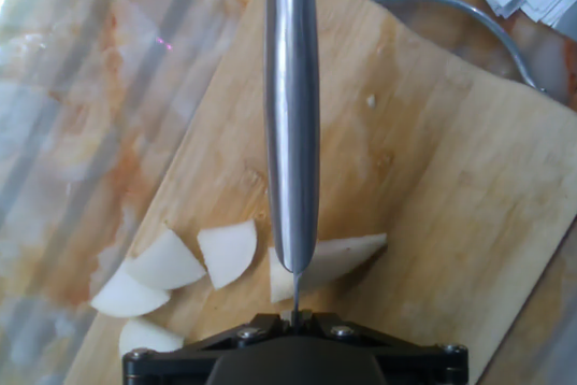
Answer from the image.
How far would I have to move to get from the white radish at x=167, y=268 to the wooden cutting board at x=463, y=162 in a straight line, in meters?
I'd say 0.187 meters.

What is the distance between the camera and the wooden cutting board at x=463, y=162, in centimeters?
The camera is 29.5 centimeters from the wooden cutting board at x=463, y=162.

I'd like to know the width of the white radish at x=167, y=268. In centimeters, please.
Just about 3.0 centimeters.

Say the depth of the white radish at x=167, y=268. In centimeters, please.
The white radish at x=167, y=268 sits about 28.0 centimeters away.

